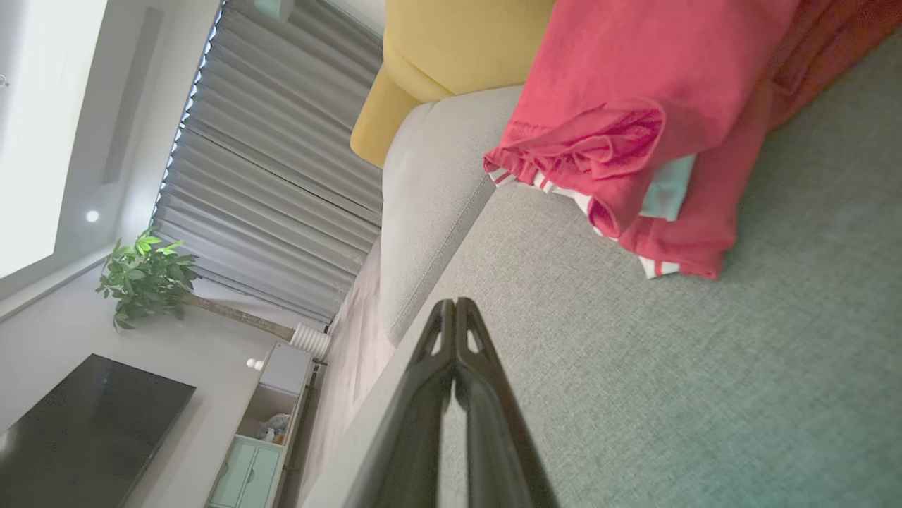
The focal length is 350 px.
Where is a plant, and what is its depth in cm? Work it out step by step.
Location: (144, 275)
Endpoints: (138, 236), (155, 315)
Apparent size = √((155 - 138)² + (315 - 236)²) = 81 px
Real size ≈ 68.7 cm
Distance from the camera = focal length · real size / apparent size = 350 · 68.7 / 81 = 296.9 cm
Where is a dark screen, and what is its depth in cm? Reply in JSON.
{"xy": [78, 431], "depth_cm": 186.2}
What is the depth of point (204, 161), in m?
3.23
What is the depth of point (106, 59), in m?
2.32
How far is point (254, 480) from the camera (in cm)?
198.6
